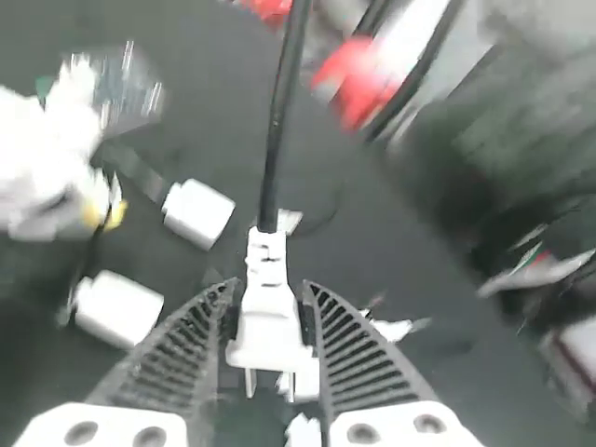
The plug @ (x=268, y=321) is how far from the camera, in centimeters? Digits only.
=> 11.5
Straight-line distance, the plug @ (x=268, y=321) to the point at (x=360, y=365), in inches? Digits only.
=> 1.3
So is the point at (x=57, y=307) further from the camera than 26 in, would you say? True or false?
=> false
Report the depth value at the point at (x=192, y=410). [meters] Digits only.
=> 0.080
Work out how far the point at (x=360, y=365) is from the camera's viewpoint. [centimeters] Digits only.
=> 9.0
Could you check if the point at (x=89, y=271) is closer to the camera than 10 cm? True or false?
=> false
